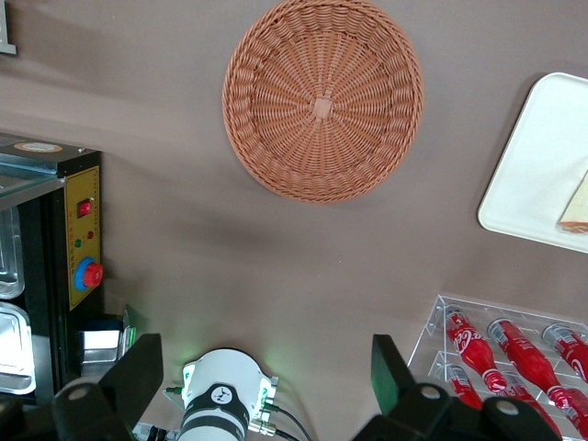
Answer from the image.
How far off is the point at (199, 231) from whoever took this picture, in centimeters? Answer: ~65.7 centimeters.
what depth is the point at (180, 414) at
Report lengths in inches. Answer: ~32.1 inches.
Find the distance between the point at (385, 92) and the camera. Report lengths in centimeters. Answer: ~55.7 centimeters.
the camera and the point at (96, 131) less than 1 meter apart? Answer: Yes.
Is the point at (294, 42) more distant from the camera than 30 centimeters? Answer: Yes.
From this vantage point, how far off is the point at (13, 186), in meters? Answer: ~0.436 meters.
